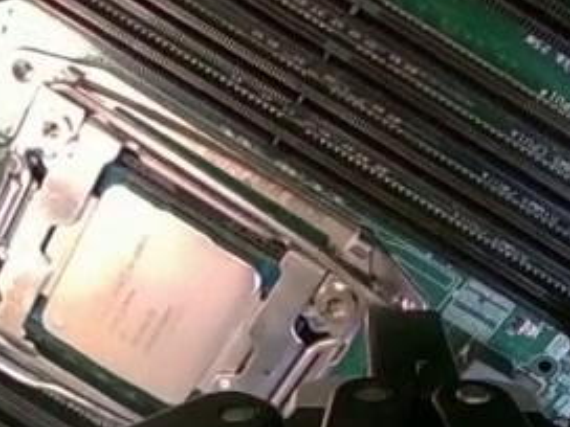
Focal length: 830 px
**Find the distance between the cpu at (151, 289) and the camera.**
18 cm

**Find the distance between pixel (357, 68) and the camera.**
15 cm

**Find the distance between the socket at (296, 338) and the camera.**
18 cm

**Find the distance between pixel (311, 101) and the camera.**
16 cm

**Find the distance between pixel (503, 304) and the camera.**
17 cm

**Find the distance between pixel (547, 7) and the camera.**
14 cm

